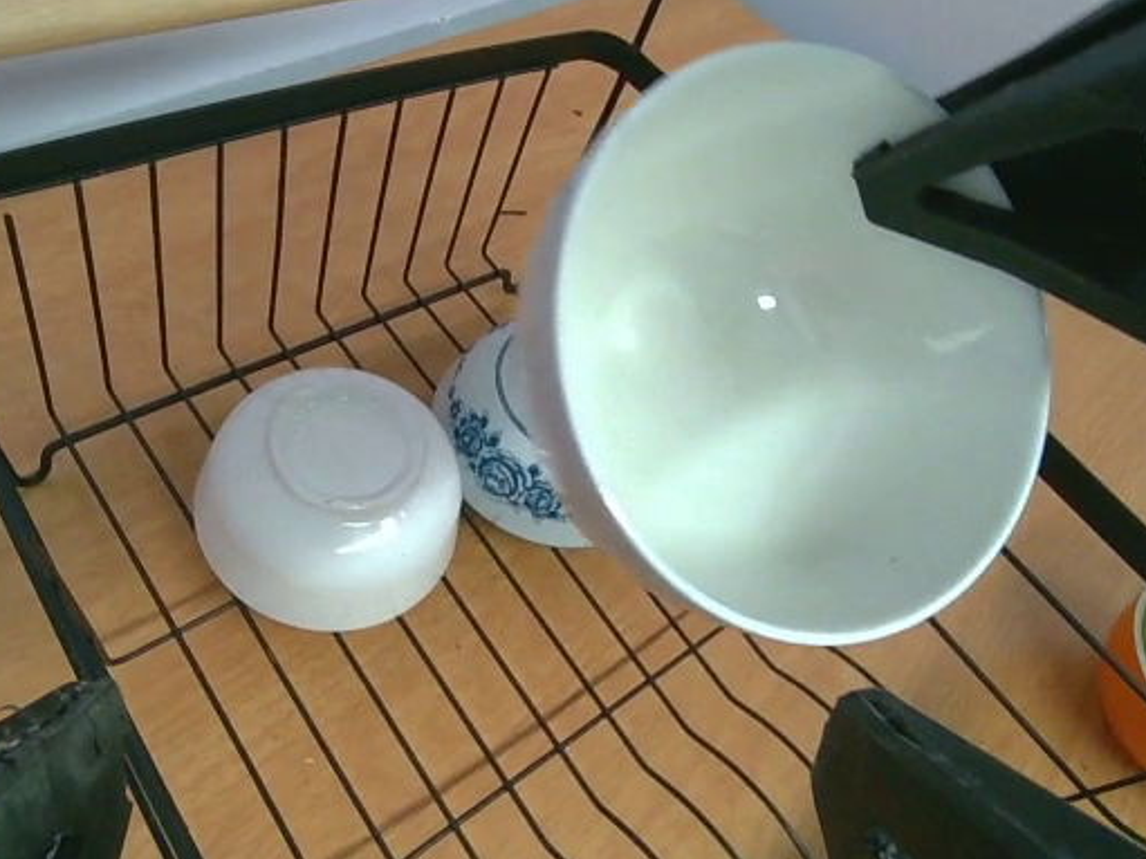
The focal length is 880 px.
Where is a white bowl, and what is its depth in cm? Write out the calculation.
Location: (326, 496)
Endpoints: (310, 629), (343, 371)
Apparent span = √((343 - 310)² + (629 - 371)²) = 260 px
Physical span ≈ 10.2 cm
Distance = focal length × physical span / apparent span = 880 × 10.2 / 260 = 34.5 cm
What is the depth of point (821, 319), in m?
0.22
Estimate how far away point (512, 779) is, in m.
0.35
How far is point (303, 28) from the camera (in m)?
0.57
